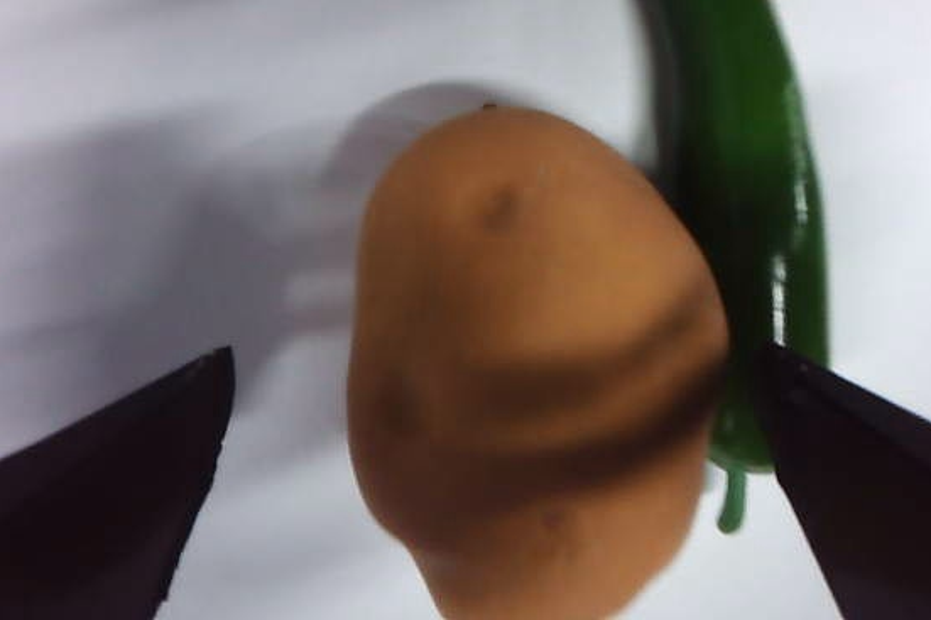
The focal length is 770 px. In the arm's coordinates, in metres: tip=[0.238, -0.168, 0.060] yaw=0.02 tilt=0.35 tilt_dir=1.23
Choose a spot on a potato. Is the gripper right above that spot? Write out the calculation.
Potato: pixel (534, 369)
Spot straight below the gripper: (495, 370)
Offset right in the image ≈ 0.003 m
Offset up in the image ≈ 0.005 m
Image right, in the arm's axes = (cos(yaw), sin(yaw)) = (cos(0.02), sin(0.02)) = (1.000, 0.020)
Image up, in the arm's axes = (-sin(yaw), cos(yaw)) = (-0.020, 1.000)
Move = offset right · image right + offset up · image up = 0.003 · (1.000, 0.020) + 0.005 · (-0.020, 1.000) = (0.003, 0.005) m
Target = tip + move = (0.238, -0.168) + (0.003, 0.005) = (0.241, -0.163) m
Length of the move = √(0.003² + 0.005²) = 0.006 m
Lined up (within 0.02 m)? 0.006 < 0.02, so yes
